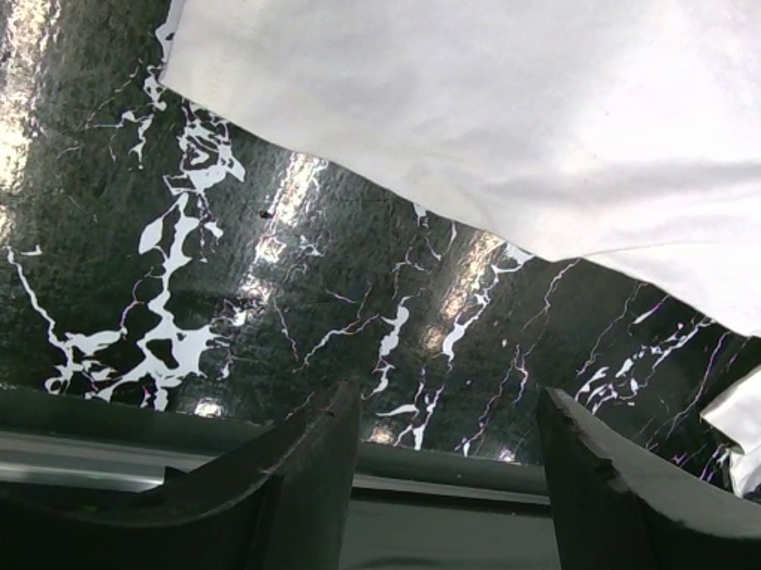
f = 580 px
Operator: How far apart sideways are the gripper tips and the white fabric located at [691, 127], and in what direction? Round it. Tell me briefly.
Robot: About 0.11 m right.
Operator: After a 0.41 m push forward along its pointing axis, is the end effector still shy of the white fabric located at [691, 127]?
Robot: no
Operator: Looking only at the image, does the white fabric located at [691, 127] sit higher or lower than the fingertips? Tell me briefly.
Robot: The white fabric located at [691, 127] is higher in the image.
